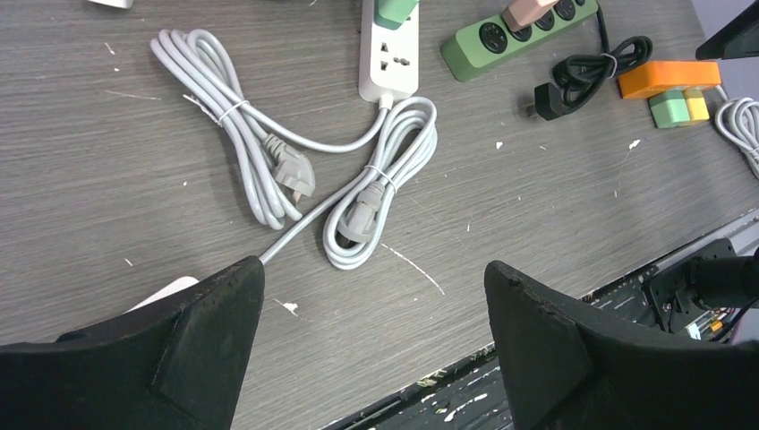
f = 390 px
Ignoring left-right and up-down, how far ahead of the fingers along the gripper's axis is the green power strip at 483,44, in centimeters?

31.8

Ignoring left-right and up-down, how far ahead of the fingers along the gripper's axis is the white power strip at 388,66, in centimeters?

25.2

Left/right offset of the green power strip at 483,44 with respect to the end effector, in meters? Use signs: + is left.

-0.113

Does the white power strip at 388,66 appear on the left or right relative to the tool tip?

right

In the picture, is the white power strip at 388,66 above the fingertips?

yes

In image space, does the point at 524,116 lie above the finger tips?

yes

